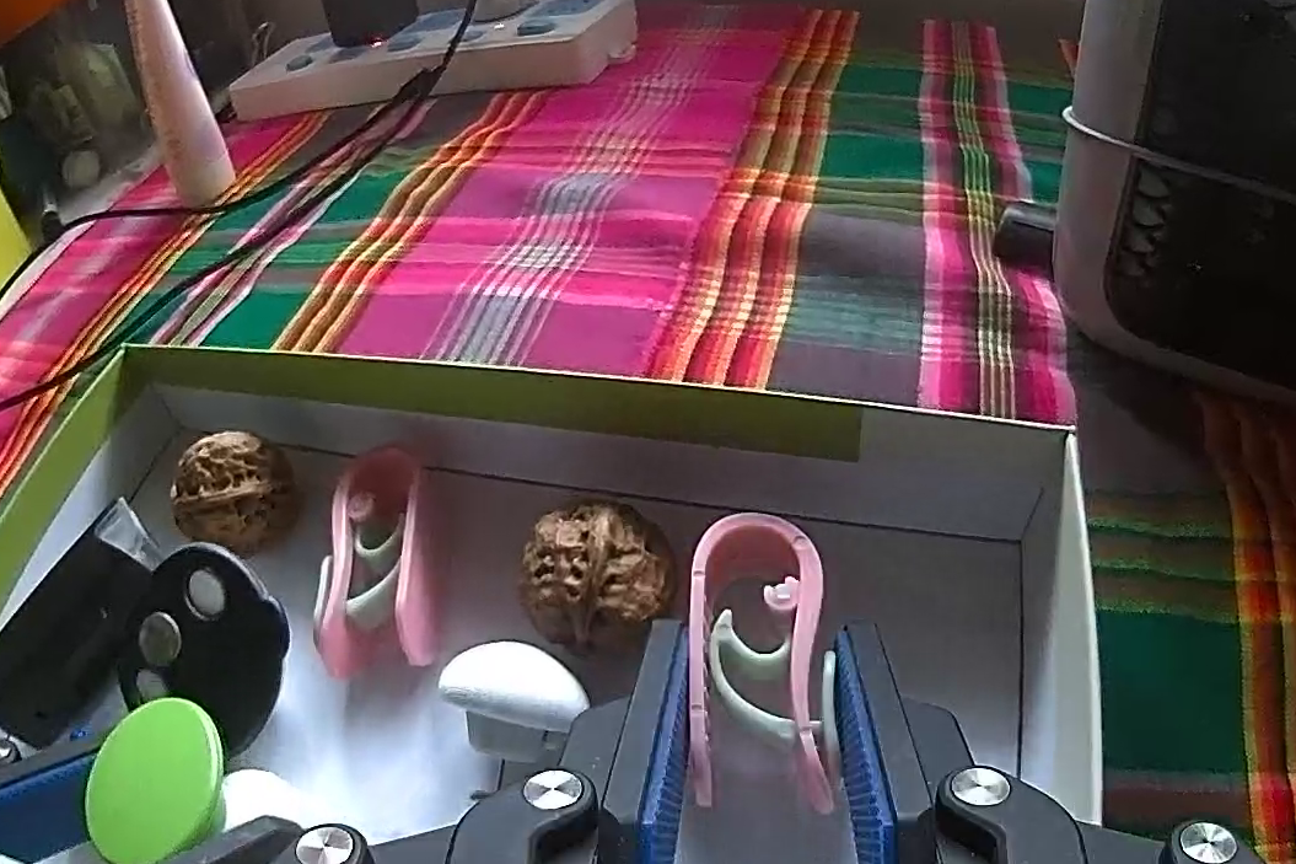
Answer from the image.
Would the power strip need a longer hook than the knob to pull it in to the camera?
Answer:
Yes.
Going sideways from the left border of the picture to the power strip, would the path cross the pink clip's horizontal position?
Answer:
No.
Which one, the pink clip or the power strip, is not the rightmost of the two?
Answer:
The power strip.
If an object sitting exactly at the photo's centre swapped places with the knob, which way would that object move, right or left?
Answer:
Left.
